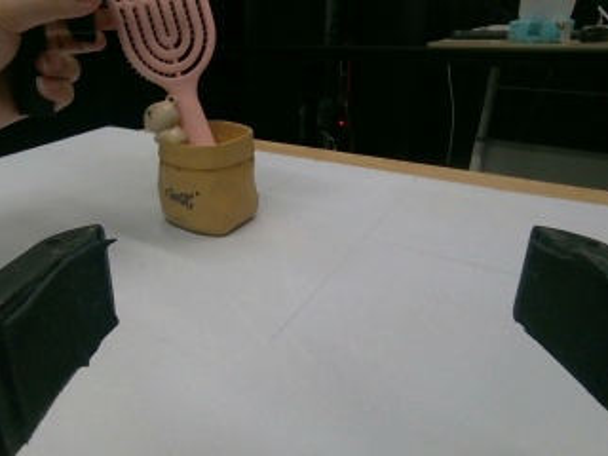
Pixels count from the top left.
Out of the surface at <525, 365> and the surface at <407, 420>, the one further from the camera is the surface at <525, 365>.
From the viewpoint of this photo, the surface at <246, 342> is 224 mm away.
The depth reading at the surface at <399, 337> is 229 mm.
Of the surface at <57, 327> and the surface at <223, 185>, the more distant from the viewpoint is the surface at <223, 185>.
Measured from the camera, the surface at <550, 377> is 204 mm away.
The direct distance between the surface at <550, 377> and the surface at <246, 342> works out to 151 mm.
